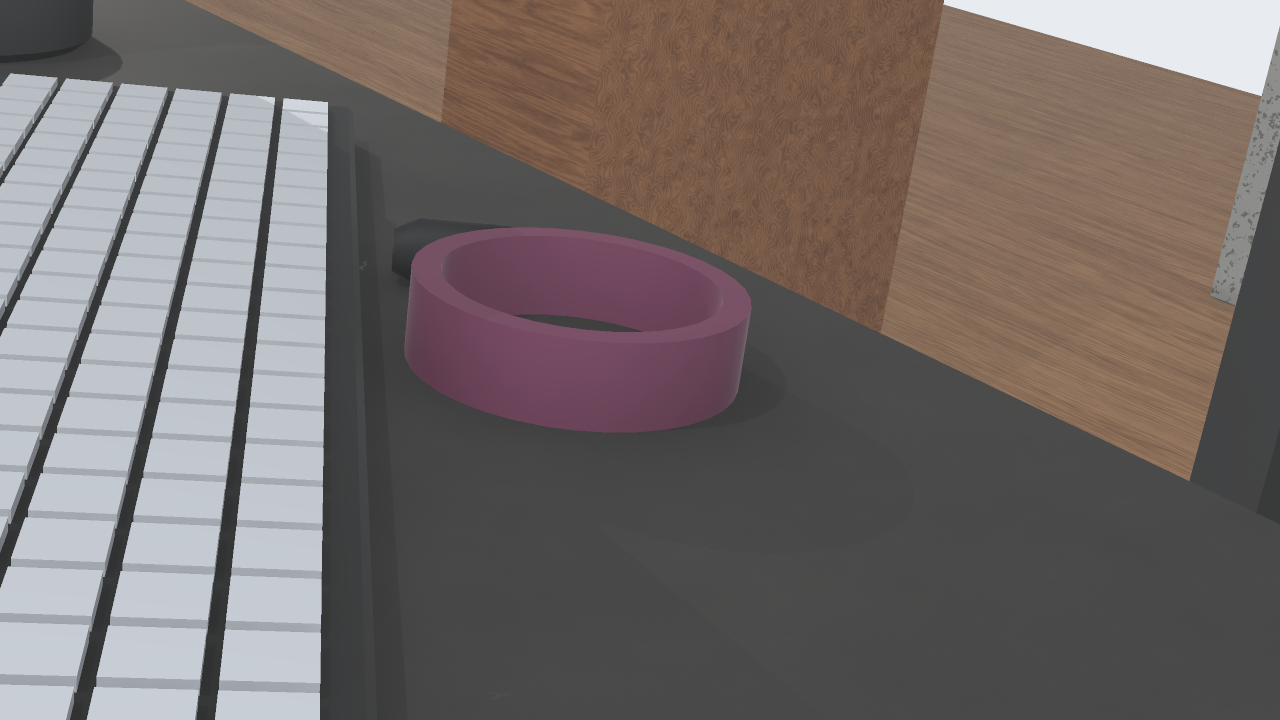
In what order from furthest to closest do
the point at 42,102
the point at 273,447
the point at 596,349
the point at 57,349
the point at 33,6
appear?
the point at 33,6 → the point at 42,102 → the point at 596,349 → the point at 57,349 → the point at 273,447

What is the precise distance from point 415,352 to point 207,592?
0.158 m

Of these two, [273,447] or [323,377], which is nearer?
[273,447]

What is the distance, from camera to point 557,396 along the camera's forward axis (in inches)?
17.29

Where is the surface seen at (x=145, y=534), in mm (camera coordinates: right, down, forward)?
(-91, 32, 328)

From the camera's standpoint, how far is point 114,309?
0.431 meters

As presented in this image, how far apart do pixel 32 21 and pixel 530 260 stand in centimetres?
31.1

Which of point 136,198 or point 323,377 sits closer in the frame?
point 323,377

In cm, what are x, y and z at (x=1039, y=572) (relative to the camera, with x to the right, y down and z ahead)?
(9.0, 4.8, 40.2)

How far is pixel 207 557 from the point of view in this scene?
0.323 m

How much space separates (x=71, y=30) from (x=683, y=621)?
19.06 inches

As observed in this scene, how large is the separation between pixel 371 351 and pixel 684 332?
0.087 meters

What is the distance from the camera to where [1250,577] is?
0.414 m

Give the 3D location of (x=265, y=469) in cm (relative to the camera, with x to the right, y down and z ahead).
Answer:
(-7.6, 2.2, 36.0)

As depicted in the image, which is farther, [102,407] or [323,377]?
[323,377]

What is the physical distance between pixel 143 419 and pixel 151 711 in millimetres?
118

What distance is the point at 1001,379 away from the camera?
2534 millimetres

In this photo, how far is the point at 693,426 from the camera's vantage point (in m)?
0.455

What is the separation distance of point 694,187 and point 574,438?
4.655ft

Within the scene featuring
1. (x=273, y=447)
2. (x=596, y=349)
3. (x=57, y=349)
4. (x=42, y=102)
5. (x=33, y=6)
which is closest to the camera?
(x=273, y=447)

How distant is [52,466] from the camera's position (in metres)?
0.349

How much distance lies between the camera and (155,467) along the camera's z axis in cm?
35.4

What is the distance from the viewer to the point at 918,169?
3.655m
